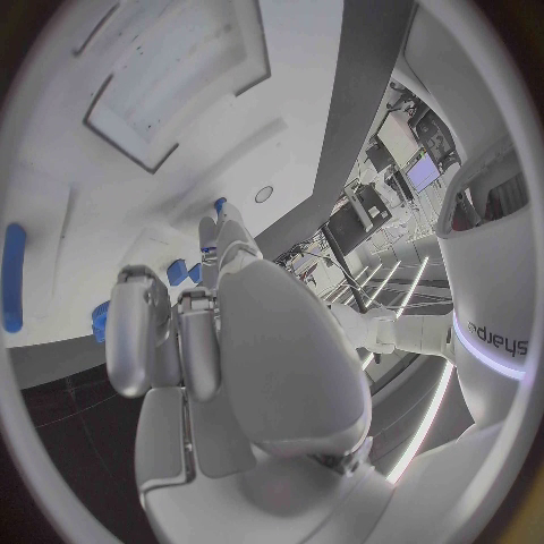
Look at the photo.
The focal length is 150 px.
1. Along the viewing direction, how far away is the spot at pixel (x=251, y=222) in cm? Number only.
20.5
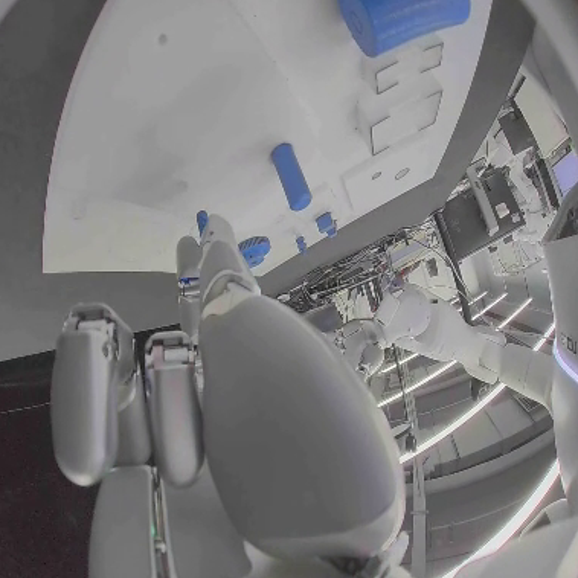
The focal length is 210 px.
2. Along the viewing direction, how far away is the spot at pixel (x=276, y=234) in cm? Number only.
29.5
